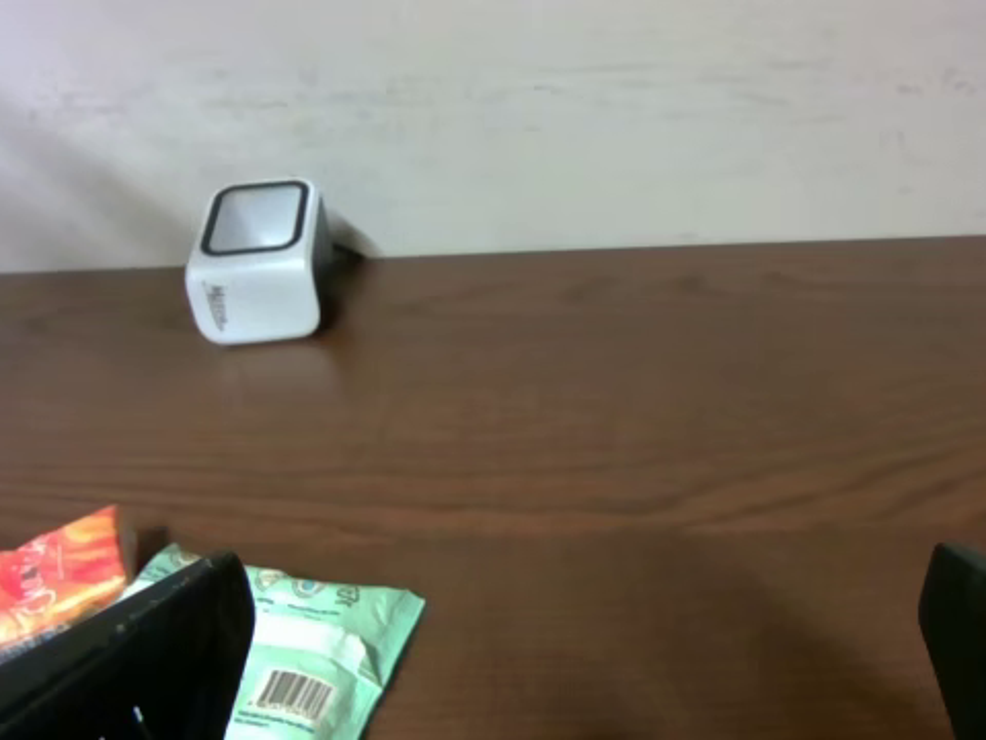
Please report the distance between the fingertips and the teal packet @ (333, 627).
7.7 inches.
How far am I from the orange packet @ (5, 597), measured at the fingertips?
11.6 inches.
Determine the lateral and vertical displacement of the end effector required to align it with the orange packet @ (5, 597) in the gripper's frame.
Left 9.2 inches, down 4.9 inches.
